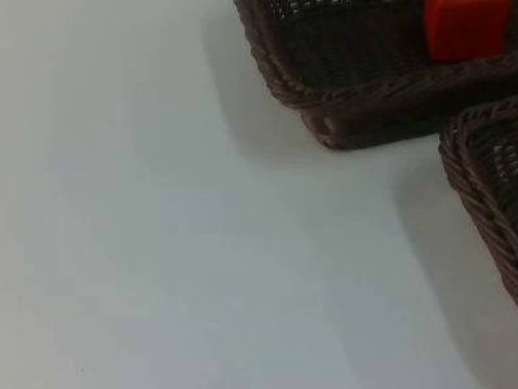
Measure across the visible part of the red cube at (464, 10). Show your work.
Actual size ≈ 5.6 cm
Opposite edges: (425, 10), (509, 10)
Size in the image = 509 - 425 = 84 px
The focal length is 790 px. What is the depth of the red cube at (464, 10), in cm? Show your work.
Distance from the camera = focal length × actual size / size in the image = 790 × 5.6 / 84 = 52.7 cm
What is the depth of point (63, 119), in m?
0.596
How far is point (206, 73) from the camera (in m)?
0.619
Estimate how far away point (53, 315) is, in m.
0.481
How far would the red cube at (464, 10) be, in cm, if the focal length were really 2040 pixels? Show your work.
Distance from the camera = focal length × actual size / size in the image = 2040 × 5.6 / 84 = 136.0 cm
